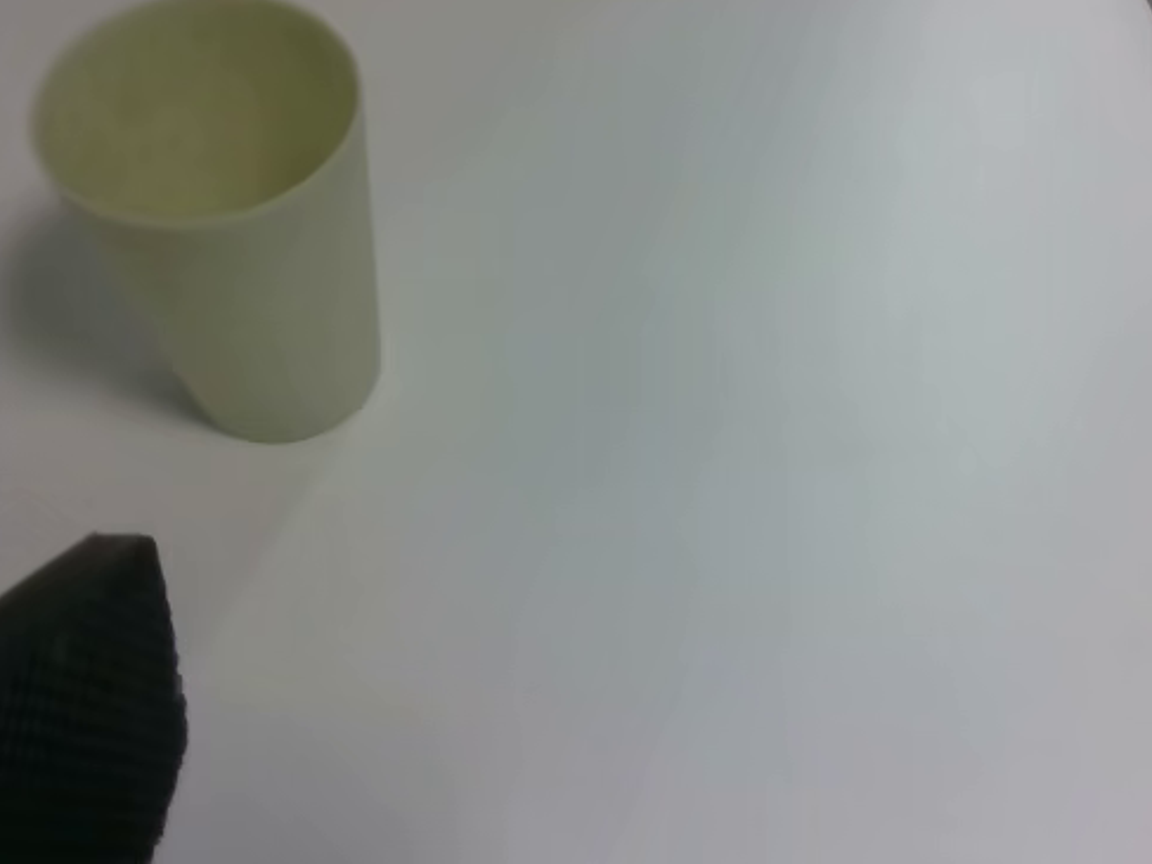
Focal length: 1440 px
estimated width of the cup at column 199, row 129 - 6 cm
the cup at column 199, row 129 overall length - 11 cm
the cup at column 199, row 129 distance from lens - 35 cm
